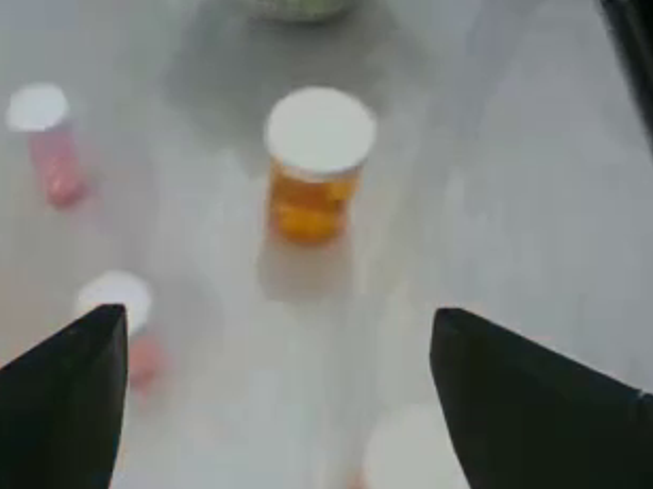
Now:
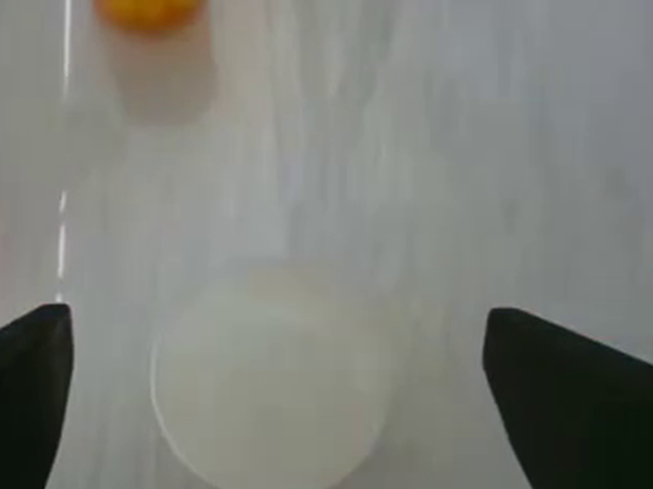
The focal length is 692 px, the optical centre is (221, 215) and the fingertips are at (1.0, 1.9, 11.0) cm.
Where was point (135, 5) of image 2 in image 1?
[300, 225]
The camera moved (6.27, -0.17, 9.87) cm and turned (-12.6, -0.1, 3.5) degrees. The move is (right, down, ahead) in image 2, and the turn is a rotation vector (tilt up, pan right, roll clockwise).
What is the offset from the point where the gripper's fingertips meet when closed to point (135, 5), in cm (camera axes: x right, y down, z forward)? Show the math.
Match in image 1: (300, 225)
Lens distortion: small
Corrected for the turn = (300, 225) rotated by (12.6, 0.1, -3.5) degrees = (299, 66)
Disparity in x = 299 − 135 = 164 px
Pixels from centre = 299 − 221 = 78 px
Depth = (focal length × move right − pixels from centre × move ahead) ÷ disparity = (692 × 6.27 − 78 × 9.87) ÷ 164 = (4338.84 − 769.86) ÷ 164 = 3568.98 ÷ 164 = 21.8 cm
Right of the camera = (x − centre x) × depth ÷ focal length = (135 − 221) × 21.8 ÷ 692 = -2.7 cm
Down from the camera = (y − centre y) × depth ÷ focal length = (5 − 215) × 21.8 ÷ 692 = -6.6 cm
From the fingertips = (right, down, depth) − fingertips = (-2.7, -6.6, 21.8) − (1.0, 1.9, 11.0) = (-3.7, -8.5, 10.8) cm
Would the fingertips close on that exact spot? no
